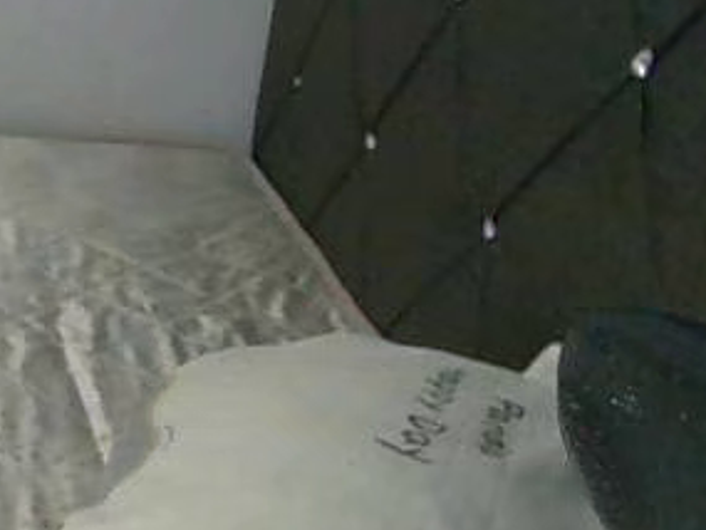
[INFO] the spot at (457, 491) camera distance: 52.3 centimeters
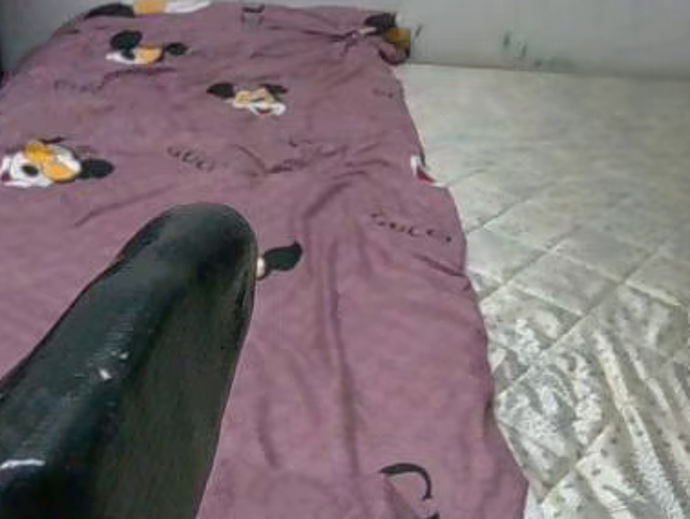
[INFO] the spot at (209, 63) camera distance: 122.5 centimeters
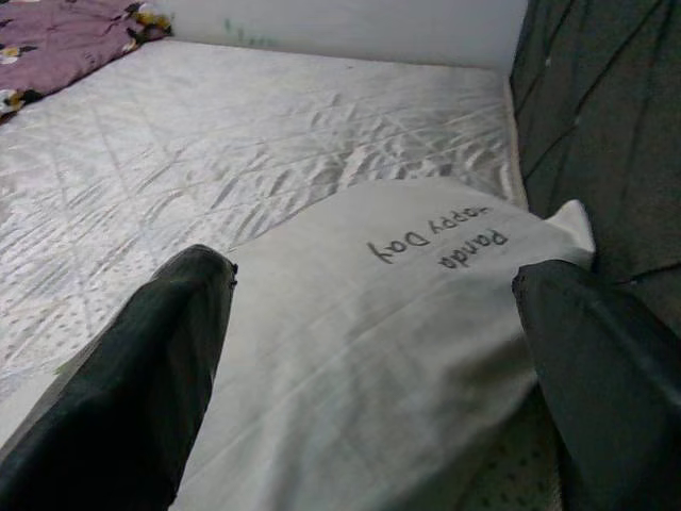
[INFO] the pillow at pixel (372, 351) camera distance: 30.3 centimeters
